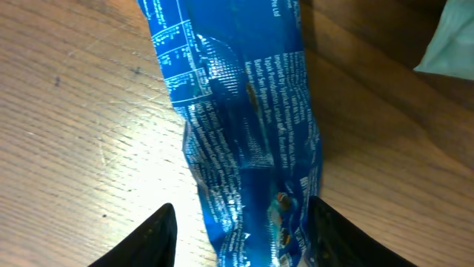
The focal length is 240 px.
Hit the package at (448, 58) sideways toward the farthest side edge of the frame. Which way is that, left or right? left
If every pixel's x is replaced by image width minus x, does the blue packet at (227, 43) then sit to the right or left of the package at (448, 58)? right
